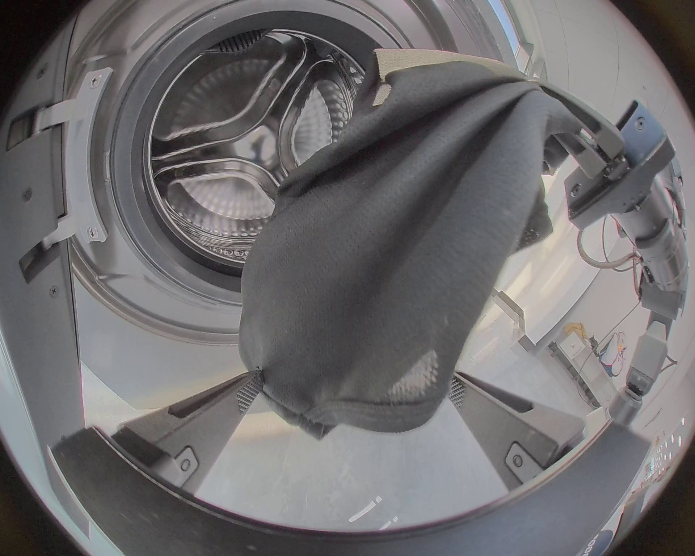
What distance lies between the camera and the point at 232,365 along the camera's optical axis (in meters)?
0.27

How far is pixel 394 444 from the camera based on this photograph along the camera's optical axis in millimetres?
389

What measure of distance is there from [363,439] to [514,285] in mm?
2556

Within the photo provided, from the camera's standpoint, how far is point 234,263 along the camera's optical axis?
0.24 meters

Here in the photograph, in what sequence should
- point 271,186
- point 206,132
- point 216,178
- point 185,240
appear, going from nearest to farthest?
point 185,240 < point 206,132 < point 216,178 < point 271,186

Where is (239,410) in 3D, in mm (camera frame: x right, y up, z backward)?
(-51, -64, -70)

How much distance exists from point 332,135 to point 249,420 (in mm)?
699

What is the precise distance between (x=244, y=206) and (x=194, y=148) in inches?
6.70

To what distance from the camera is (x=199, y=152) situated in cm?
26.2

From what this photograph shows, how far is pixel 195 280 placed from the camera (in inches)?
6.17

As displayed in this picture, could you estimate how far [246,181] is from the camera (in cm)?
35.9

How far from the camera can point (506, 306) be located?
195.2 centimetres

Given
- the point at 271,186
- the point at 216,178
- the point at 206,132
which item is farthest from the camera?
the point at 271,186

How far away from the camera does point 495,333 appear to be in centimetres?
193.1

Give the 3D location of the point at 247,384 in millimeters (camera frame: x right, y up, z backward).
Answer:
(-50, -53, -78)

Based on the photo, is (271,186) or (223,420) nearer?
(223,420)

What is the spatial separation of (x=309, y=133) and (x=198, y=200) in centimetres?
28.8

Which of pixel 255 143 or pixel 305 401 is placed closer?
pixel 305 401

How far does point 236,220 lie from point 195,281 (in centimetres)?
29.5

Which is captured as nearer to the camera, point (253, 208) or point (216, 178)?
point (216, 178)

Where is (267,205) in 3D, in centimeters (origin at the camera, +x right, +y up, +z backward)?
(-19.9, 17.9, -42.6)

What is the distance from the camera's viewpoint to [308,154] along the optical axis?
39.5cm

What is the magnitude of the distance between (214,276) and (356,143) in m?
0.21
